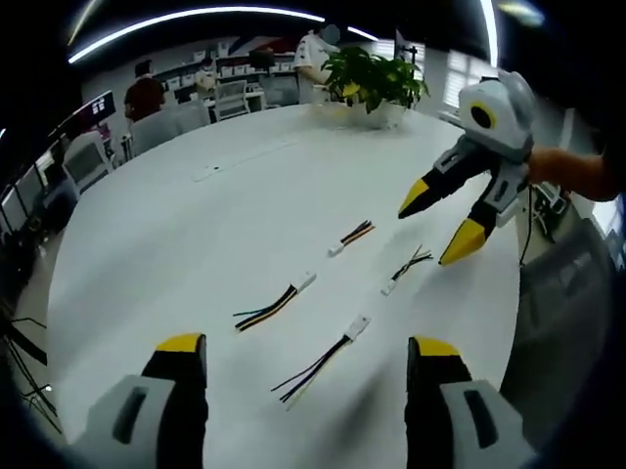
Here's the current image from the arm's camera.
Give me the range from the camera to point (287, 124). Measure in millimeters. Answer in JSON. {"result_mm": 669}
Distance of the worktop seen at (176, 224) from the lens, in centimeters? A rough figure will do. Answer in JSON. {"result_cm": 27}
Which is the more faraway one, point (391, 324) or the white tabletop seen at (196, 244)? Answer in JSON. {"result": "white tabletop seen at (196, 244)"}
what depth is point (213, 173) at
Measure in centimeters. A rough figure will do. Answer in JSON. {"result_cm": 39}
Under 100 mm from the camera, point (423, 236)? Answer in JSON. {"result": false}
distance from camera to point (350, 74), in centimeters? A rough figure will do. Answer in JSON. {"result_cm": 51}
